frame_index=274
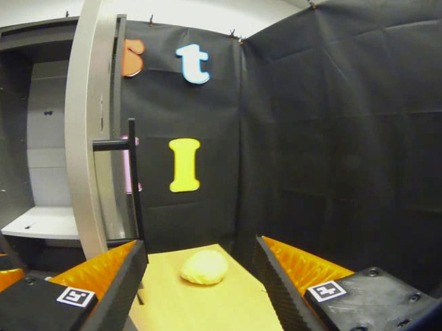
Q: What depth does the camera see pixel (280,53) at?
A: 0.979 m.
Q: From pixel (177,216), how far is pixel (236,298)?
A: 0.610 m.
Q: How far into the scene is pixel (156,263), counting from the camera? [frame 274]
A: 0.791 m.
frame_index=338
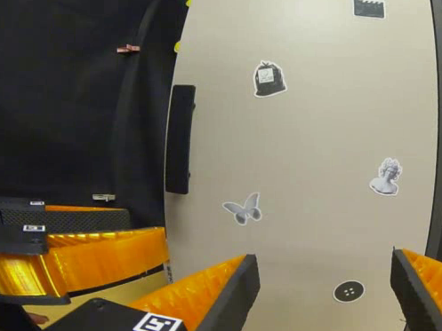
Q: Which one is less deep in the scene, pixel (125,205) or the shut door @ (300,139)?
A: The shut door @ (300,139).
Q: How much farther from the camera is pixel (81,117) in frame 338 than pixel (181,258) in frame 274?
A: 0.235 m.
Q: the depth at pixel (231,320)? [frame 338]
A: 0.107 m.
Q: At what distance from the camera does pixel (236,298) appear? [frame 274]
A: 0.583 m.
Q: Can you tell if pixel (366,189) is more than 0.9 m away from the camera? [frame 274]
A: No.
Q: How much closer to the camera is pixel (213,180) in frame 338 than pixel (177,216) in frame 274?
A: 0.678 m.
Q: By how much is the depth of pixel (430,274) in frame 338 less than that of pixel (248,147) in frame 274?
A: 1.123 m.
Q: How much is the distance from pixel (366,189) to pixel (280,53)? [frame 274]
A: 0.851 m.
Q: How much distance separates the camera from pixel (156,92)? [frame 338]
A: 1.151 m.
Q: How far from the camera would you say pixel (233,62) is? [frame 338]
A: 0.389 m.
